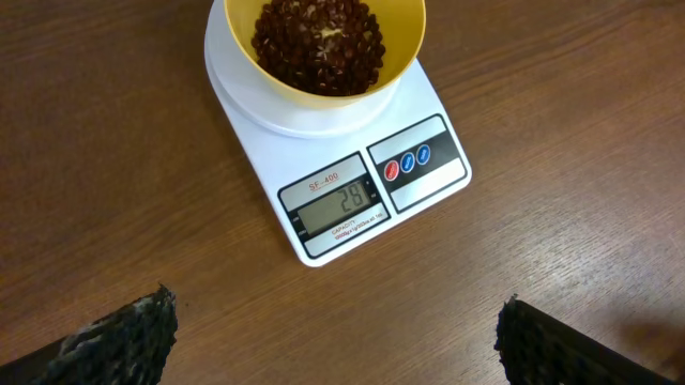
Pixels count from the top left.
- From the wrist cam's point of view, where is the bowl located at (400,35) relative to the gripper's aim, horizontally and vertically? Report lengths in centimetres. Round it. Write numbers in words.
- right four centimetres / up six centimetres
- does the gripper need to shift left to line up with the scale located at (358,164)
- nope
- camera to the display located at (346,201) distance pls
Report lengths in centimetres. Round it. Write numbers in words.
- twenty-six centimetres
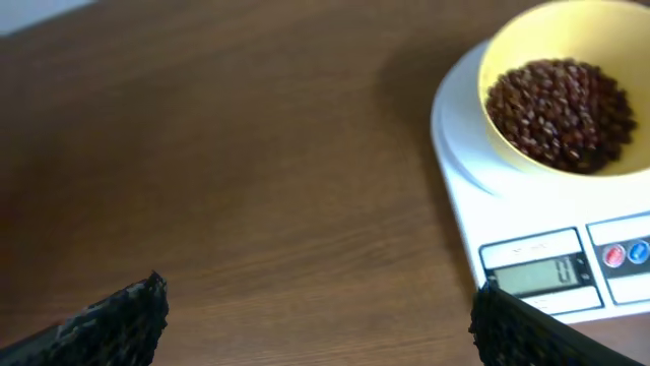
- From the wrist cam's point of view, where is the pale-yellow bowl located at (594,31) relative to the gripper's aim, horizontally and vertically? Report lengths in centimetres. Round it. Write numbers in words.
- right eighteen centimetres / up seven centimetres
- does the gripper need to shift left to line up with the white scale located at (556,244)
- nope
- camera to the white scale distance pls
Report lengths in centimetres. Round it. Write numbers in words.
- twenty-three centimetres
